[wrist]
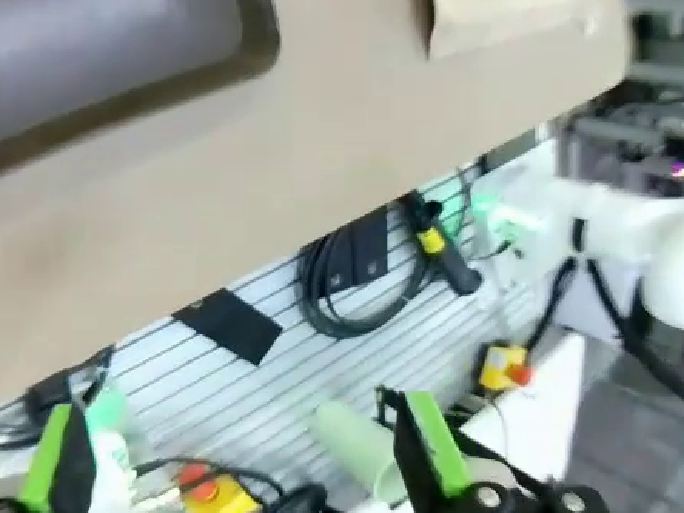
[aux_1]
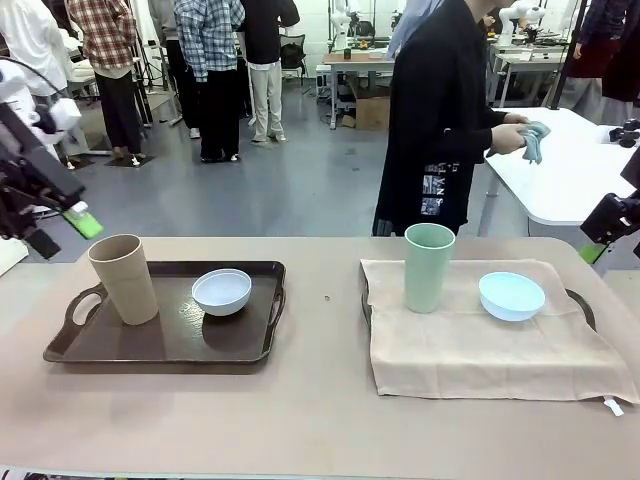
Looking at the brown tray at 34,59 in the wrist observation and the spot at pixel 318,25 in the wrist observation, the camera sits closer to the brown tray at 34,59 in the wrist observation.
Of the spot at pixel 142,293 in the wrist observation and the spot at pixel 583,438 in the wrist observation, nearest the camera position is the spot at pixel 142,293 in the wrist observation.
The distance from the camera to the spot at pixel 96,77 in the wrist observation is 34.2 centimetres.
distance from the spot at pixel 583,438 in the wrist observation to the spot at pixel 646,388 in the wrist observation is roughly 60.7 centimetres
